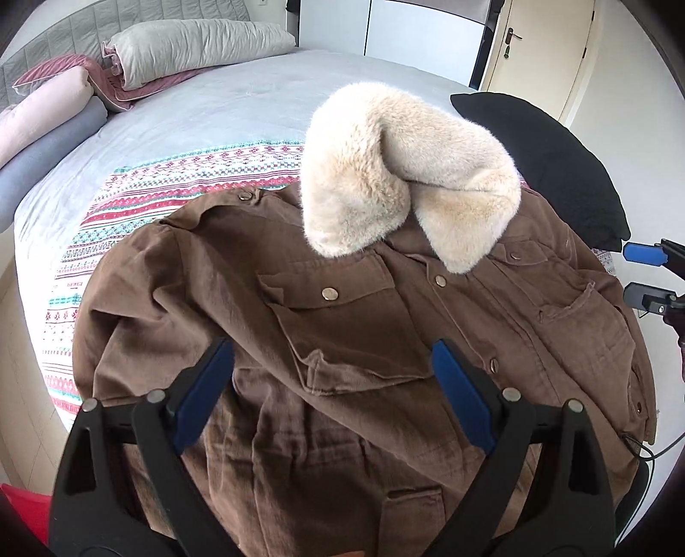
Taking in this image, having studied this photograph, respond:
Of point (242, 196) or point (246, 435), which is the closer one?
point (246, 435)

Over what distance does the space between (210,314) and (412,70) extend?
1448mm

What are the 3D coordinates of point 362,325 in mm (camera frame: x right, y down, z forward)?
(25, 44, 214)

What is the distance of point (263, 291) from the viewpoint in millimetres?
222

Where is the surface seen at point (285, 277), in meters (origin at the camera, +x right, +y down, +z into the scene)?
(-0.043, 0.005, 0.236)

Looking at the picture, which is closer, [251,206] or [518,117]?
[251,206]

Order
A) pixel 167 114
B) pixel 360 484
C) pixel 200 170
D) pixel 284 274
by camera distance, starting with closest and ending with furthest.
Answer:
1. pixel 360 484
2. pixel 284 274
3. pixel 200 170
4. pixel 167 114

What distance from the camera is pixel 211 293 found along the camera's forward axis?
7.32 inches

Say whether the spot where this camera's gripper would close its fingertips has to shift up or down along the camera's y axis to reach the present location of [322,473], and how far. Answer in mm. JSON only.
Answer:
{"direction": "down", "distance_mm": 110}

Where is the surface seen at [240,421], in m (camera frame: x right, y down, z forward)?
(-0.067, 0.109, 0.162)

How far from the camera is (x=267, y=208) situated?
274 mm

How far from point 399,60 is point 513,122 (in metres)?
1.661

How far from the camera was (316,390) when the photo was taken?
0.531ft

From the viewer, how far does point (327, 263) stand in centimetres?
24.9

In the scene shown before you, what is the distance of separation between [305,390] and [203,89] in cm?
103.6

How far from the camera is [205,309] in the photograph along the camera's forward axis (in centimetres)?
18.4

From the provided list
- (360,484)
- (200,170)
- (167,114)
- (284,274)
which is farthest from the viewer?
(167,114)

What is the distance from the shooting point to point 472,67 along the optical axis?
133.7cm

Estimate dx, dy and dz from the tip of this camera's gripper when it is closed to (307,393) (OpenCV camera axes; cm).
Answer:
(-1.7, 4.6, 3.0)

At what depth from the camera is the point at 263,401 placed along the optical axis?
6.85 inches

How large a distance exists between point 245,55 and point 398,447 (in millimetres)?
1421

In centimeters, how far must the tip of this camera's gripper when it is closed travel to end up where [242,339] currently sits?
7.6

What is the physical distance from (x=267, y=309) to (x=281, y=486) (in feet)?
0.449

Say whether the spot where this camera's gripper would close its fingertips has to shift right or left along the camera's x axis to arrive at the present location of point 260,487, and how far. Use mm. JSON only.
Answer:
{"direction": "left", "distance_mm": 49}

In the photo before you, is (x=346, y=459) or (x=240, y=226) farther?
(x=240, y=226)

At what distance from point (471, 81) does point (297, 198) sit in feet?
6.924

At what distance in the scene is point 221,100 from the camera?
0.620 m
